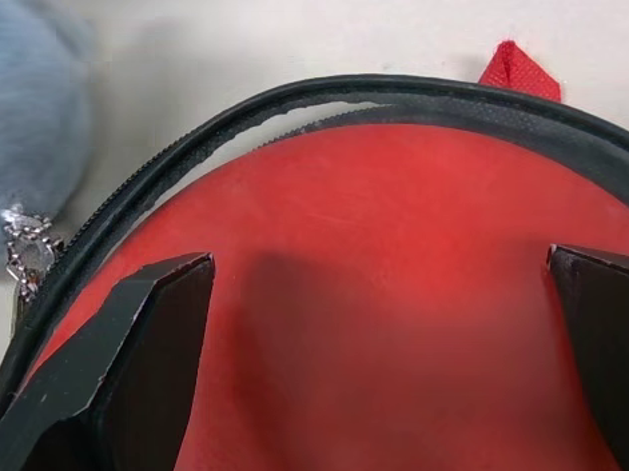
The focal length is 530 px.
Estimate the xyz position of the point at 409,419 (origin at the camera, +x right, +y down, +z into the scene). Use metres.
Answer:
(0.017, 0.033, 0.095)

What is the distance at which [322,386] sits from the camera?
0.328ft

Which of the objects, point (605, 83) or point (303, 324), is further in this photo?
point (605, 83)

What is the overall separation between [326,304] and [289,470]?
0.102ft

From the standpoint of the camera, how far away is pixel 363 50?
0.17 meters

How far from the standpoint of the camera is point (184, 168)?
0.460 ft

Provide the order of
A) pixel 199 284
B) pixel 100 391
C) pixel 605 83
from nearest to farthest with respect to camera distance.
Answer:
pixel 100 391 < pixel 199 284 < pixel 605 83

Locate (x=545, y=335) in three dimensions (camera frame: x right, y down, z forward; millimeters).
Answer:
(44, 19, 100)

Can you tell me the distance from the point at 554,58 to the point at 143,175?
0.13 metres

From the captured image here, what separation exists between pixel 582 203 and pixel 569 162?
1.6 cm

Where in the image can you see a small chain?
(28, 251)

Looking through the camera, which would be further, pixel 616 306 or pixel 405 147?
pixel 405 147

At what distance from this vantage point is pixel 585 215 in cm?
11.1

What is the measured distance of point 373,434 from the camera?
0.10m

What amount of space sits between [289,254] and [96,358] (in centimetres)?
5.3

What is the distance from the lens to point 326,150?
0.12 m

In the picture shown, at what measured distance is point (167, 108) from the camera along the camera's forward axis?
173mm

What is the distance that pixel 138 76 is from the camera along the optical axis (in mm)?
182
